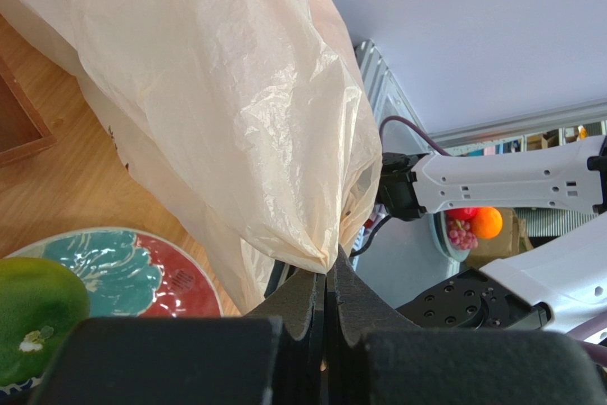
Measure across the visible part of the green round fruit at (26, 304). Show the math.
Real span ≈ 7.0 cm
Edge pixels: (26, 257), (26, 378)
Span in the image = 378 − 257 = 121 px
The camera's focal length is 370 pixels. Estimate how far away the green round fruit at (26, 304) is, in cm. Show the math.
Depth = focal length × real span ÷ span in the image = 370 × 7.0 ÷ 121 = 21.4 cm
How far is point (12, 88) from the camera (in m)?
0.228
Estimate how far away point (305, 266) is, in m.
0.115
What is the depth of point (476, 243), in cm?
87.9
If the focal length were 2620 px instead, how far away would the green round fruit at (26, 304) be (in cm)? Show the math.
Depth = focal length × real span ÷ span in the image = 2620 × 7.0 ÷ 121 = 151.6 cm
